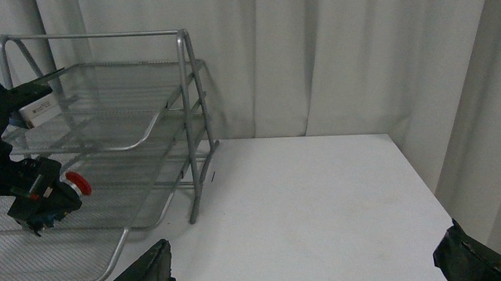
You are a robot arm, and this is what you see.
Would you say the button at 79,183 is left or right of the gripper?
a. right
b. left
b
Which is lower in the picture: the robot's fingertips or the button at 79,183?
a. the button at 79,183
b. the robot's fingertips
b
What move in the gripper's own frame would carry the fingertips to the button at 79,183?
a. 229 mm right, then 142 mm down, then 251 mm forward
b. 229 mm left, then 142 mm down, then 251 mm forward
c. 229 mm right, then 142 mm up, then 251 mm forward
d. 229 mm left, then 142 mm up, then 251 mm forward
b
